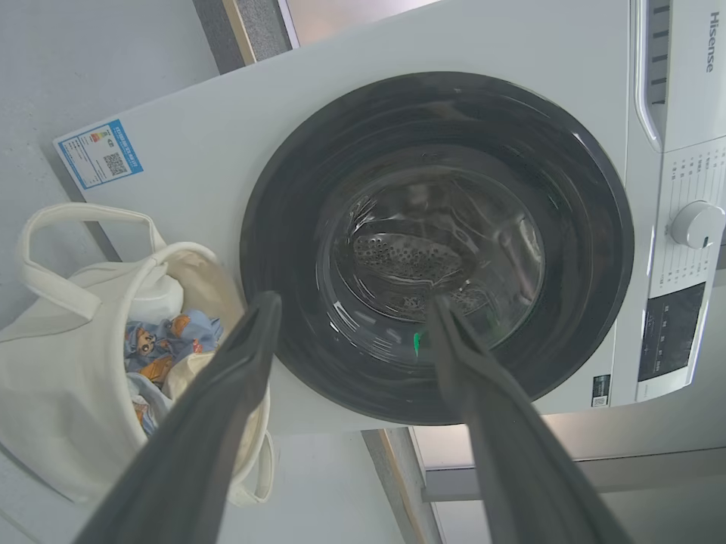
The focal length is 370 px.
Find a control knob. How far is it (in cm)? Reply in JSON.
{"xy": [694, 224], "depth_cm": 44.1}
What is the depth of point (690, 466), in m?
1.693
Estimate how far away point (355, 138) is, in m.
0.415
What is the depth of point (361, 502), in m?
1.522
